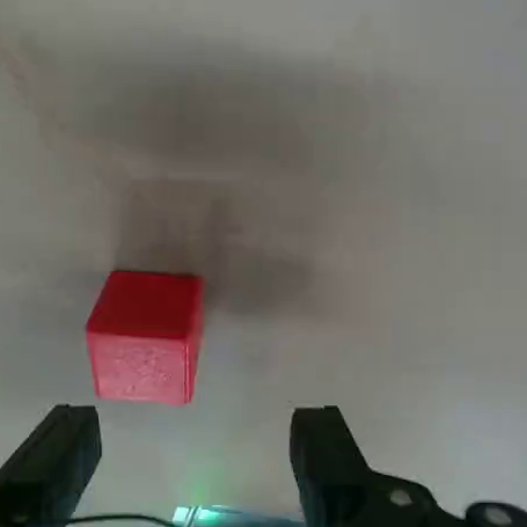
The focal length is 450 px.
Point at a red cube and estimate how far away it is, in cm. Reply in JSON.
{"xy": [145, 323], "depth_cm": 20.6}
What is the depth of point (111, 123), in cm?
19.7
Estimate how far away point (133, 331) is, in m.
0.202
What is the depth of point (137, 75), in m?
0.185
